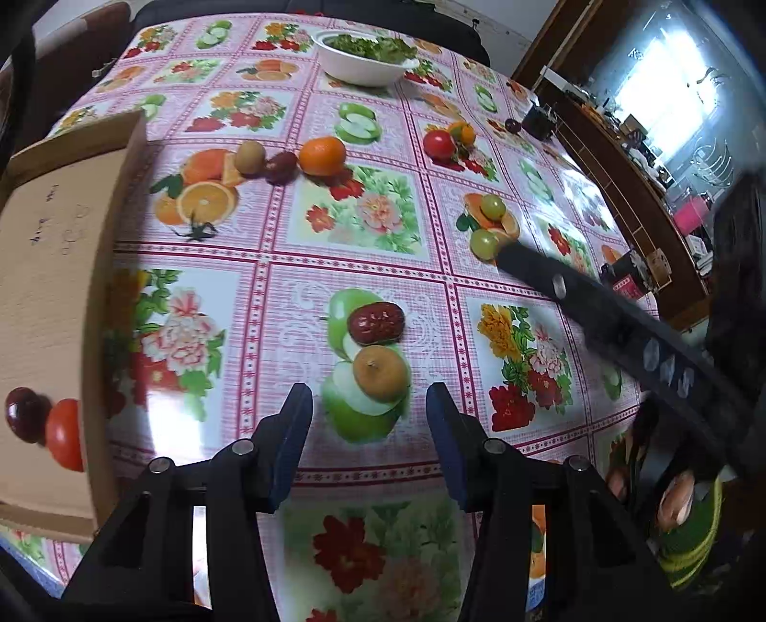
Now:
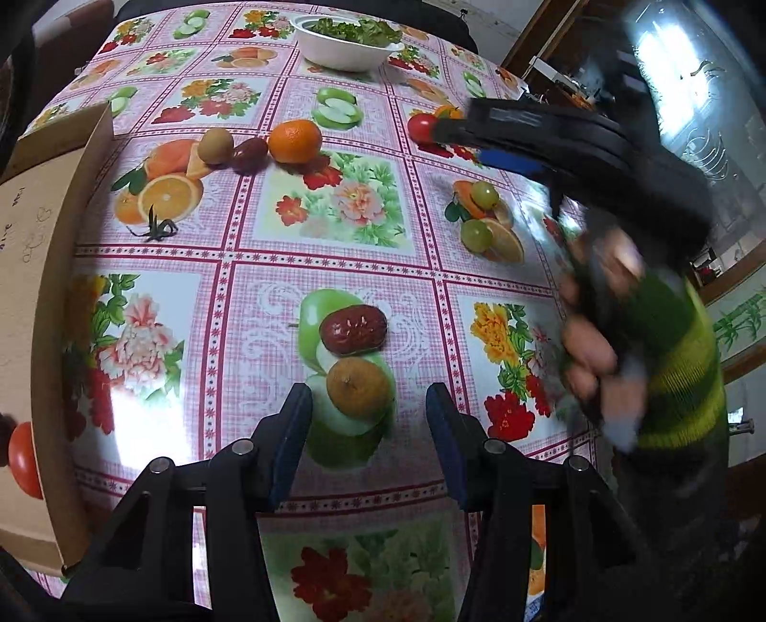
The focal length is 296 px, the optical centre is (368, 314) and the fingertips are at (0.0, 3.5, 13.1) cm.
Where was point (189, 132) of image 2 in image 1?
[221, 142]
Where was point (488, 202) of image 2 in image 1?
[496, 213]
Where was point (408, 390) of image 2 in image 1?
[421, 378]
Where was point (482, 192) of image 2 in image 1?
[491, 204]
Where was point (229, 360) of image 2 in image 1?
[266, 347]
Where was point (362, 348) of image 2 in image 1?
[384, 338]
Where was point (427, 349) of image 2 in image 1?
[439, 342]
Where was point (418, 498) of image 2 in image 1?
[429, 474]
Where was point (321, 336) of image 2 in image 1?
[348, 328]
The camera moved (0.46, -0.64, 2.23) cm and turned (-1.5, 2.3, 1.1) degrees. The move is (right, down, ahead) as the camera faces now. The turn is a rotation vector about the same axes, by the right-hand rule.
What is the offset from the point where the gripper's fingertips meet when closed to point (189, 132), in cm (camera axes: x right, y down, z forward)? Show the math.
Match in image 1: (221, 142)
Lens distortion: too large to triangulate
Estimated depth ≈ 16.8 cm
Right of the camera ≈ -14.1 cm
Down from the camera ≈ -14.3 cm
From the fingertips = (right, down, depth) − fingertips = (-14.1, -14.3, 16.8) − (0.0, 3.5, 13.1) = (-14.1, -17.8, 3.7) cm
Between the fingers? no
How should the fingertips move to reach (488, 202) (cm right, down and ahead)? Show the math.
Match in image 1: (496, 213)
Lens distortion: too large to triangulate
Estimated depth ≈ 21.5 cm
Right of the camera ≈ 9.8 cm
Down from the camera ≈ -9.2 cm
From the fingertips = (right, down, depth) − fingertips = (9.8, -9.2, 21.5) − (0.0, 3.5, 13.1) = (9.8, -12.7, 8.4) cm
Between the fingers? no
